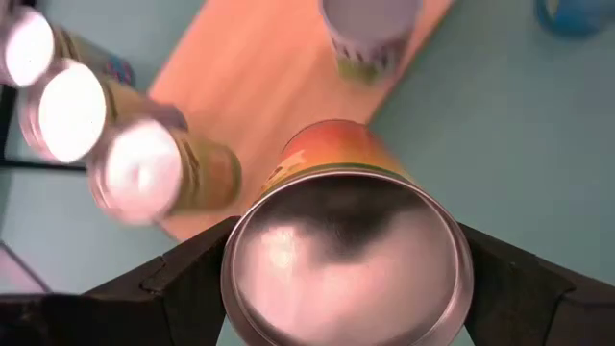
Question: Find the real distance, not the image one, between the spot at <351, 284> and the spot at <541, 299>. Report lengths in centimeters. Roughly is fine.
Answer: 4 cm

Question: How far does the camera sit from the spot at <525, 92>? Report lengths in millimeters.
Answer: 290 mm

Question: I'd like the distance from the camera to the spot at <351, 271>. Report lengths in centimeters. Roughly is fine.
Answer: 9 cm

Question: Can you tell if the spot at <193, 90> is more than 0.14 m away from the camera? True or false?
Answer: true

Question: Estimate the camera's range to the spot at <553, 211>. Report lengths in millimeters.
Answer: 280 mm

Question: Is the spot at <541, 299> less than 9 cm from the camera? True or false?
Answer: true

